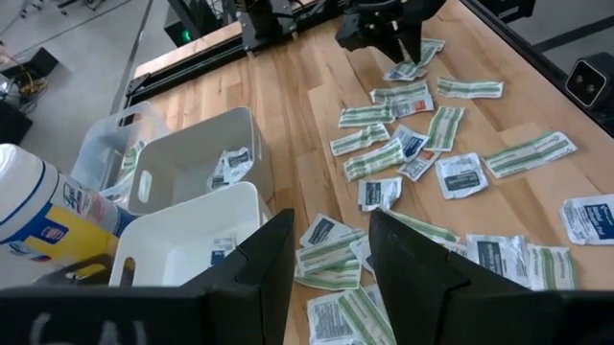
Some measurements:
Tell me the distance from the camera to the spot at pixel 468,285. Don't use digits. -> six centimetres
Which is closer: the spot at pixel 352,26, the spot at pixel 576,16? -> the spot at pixel 352,26
Camera distance of the spot at pixel 75,175? Don't use digits. -> fifty-five centimetres
From this vantage point, how far off is the spot at pixel 150,14? Don't use digits. -> three hundred seventy-six centimetres
i need the depth for the spot at pixel 315,185
Don't use digits. -> forty-four centimetres
At what distance from the camera does the spot at pixel 401,128 appear? Don't use digits. -> forty-four centimetres
The spot at pixel 576,16 is how far from the spot at pixel 150,14? Don't use digits. -> four hundred thirteen centimetres
In the actual world, the spot at pixel 468,285 is how far from the spot at pixel 75,175? Don't use digits. -> sixty-six centimetres
